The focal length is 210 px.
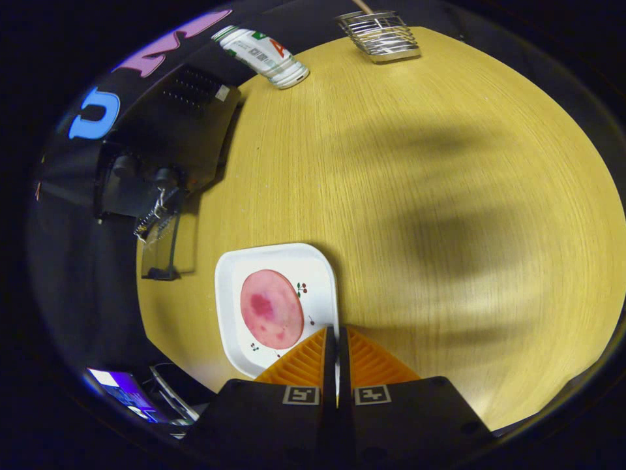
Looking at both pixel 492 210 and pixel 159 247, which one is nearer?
pixel 492 210

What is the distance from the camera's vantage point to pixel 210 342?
26.7 cm

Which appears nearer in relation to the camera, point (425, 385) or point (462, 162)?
point (425, 385)

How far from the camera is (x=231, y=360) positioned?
0.196m

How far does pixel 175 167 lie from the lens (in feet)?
0.733

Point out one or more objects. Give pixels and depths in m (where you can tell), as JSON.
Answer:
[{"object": "white canister", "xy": [263, 55]}, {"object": "lit screen", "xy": [124, 392]}, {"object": "white square plate", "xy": [270, 263], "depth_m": 0.201}, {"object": "wooden table", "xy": [439, 196], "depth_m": 0.128}, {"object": "wire rack", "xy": [379, 36]}, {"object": "black toaster oven", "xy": [178, 138], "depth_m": 0.215}]

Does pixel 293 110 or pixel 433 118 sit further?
pixel 293 110

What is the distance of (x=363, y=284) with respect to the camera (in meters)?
0.151

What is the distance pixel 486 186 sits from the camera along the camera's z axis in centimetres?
10.8

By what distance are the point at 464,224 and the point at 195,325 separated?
0.403 metres

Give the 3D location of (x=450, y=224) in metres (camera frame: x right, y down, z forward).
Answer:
(0.091, -0.009, 0.121)

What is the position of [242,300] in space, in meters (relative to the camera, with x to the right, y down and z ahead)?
(-0.077, 0.079, 0.212)

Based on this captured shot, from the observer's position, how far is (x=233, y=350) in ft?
0.677

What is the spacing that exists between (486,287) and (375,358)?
0.087m

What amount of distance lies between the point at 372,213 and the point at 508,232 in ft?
0.336

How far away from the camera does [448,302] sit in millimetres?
113

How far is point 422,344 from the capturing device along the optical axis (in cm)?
11.6

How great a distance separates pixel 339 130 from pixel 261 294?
7.86 inches
